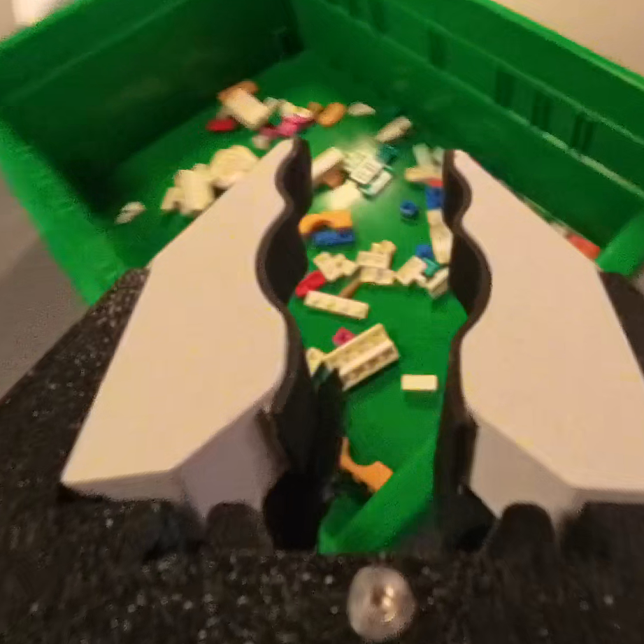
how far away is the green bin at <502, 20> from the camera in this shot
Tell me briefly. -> The camera is separated from the green bin at <502, 20> by 230 mm.
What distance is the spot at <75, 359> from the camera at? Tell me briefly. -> The distance between the lens and the spot at <75, 359> is 84 mm.
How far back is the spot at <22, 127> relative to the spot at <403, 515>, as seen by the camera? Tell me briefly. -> The spot at <22, 127> is farther from the camera than the spot at <403, 515> by 106 mm.
